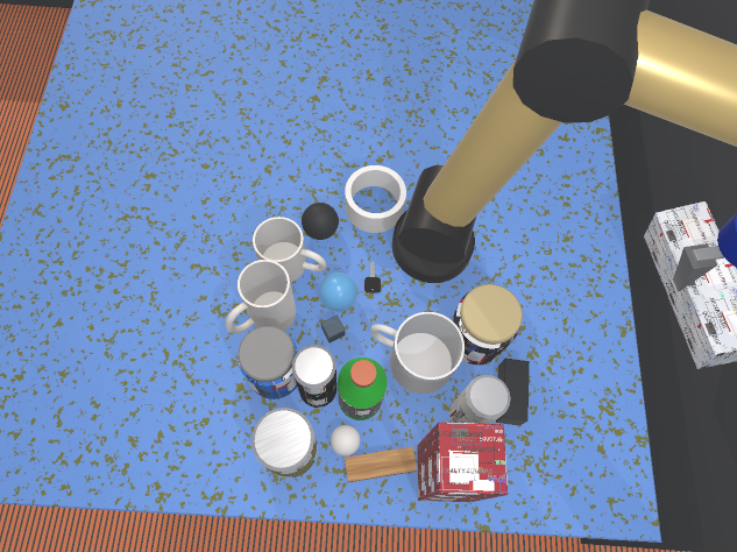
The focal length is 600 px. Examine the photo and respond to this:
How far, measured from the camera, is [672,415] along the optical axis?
1.04 m

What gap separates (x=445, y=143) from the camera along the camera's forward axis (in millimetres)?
1014

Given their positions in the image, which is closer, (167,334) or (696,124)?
(696,124)

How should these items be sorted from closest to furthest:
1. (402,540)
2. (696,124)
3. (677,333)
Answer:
(696,124) < (677,333) < (402,540)

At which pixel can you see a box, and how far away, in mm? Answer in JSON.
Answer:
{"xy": [704, 296], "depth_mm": 744}

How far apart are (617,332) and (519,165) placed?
14.99 inches

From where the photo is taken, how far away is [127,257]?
91.2 cm

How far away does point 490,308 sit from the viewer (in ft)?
2.57

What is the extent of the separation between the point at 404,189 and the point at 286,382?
346 mm

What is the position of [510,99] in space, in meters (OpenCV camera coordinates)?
(0.133, -0.165, 0.564)

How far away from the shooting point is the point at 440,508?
0.79 metres

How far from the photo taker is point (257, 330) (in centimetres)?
76.2

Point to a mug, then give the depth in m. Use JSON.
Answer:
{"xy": [284, 243], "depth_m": 0.927}

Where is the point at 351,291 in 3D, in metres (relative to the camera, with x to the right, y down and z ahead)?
(-0.025, 0.022, 0.853)

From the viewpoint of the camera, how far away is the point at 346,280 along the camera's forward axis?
0.85 meters

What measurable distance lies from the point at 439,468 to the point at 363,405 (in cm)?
14.2

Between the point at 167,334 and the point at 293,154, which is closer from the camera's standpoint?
the point at 167,334

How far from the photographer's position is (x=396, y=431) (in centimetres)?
82.9

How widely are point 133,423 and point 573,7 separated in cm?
72.1

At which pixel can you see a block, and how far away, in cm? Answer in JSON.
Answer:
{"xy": [380, 464], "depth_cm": 79.4}
